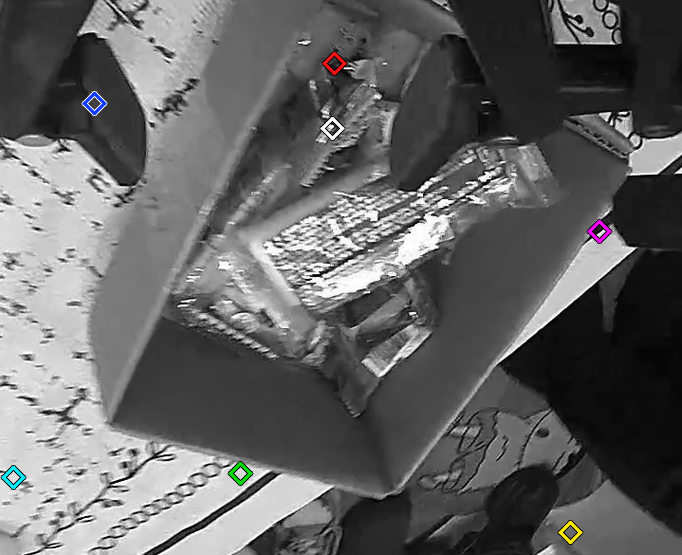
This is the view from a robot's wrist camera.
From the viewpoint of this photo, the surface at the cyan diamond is 15.4 inches away.
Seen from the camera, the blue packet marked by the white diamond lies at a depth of 10.6 inches.
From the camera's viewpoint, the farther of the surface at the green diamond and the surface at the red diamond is the surface at the green diamond.
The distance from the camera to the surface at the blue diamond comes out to 3.8 inches.
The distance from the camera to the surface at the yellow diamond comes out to 54.9 inches.
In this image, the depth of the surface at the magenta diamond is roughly 15.8 inches.
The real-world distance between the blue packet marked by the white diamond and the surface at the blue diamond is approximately 7.0 inches.
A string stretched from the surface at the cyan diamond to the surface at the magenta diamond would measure 15.2 inches.
